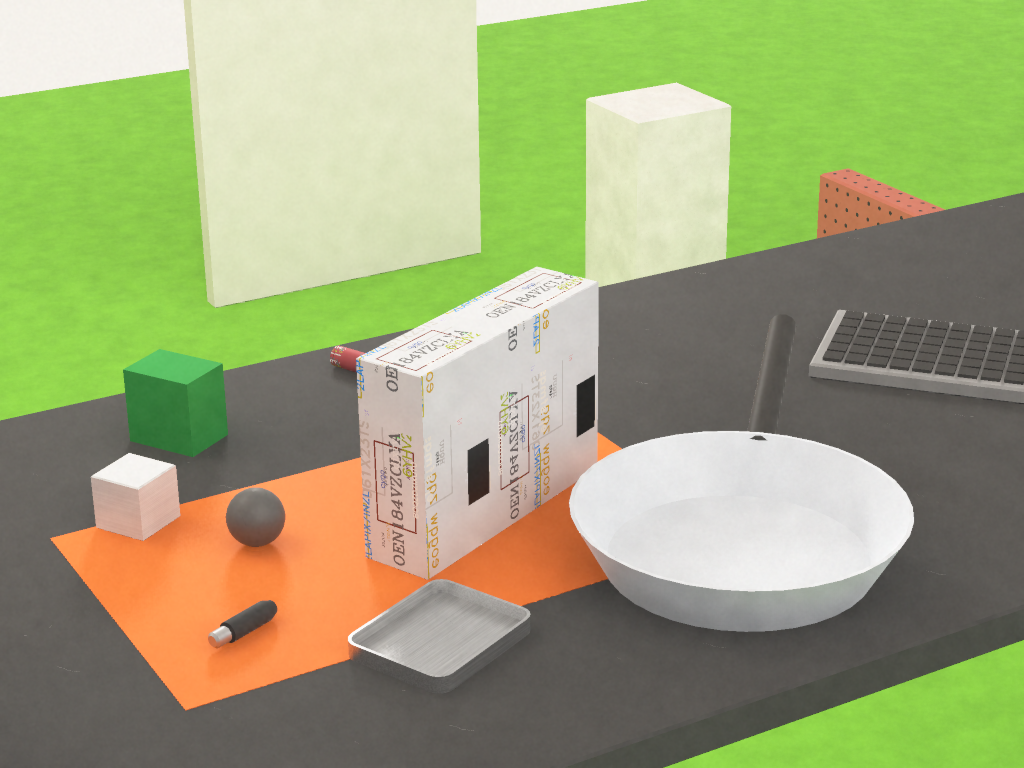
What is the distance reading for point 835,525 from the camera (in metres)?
1.456

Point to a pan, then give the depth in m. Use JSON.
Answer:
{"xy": [742, 519], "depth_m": 1.466}

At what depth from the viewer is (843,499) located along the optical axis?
1.462 m

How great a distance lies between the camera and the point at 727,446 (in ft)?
4.935

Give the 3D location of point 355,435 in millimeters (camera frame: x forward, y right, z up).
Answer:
(1613, -127, -42)

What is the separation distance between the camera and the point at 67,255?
466.6 centimetres

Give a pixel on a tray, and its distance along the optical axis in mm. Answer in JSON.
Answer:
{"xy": [439, 635], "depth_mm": 1325}

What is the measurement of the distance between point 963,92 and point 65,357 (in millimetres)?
2923

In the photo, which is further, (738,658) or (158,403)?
(158,403)

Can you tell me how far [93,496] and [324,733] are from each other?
0.329m

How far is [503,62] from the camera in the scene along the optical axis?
618.0 centimetres

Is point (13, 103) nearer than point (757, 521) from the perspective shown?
No

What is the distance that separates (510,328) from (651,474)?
170mm

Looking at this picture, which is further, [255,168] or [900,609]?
[255,168]

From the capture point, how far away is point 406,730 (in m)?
1.230

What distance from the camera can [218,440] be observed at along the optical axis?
1.607m

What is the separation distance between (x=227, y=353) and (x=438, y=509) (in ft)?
9.174

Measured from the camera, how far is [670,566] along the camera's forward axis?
1403 millimetres

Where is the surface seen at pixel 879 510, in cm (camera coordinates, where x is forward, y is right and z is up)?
(142.8, 26.3, -9.1)
